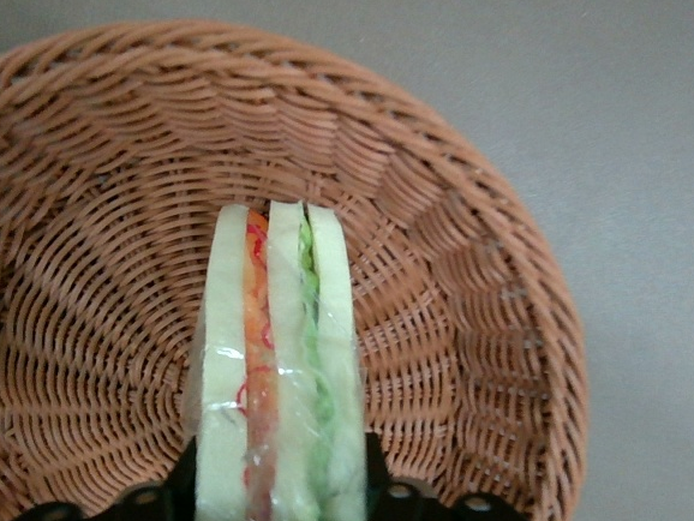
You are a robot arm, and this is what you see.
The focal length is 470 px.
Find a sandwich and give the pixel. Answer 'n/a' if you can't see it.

[276, 385]

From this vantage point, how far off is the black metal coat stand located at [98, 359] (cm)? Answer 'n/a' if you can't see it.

n/a

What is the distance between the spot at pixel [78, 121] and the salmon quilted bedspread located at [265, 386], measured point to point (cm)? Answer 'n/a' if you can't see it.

n/a

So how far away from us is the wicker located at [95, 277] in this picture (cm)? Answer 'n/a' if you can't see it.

about 20.4 centimetres

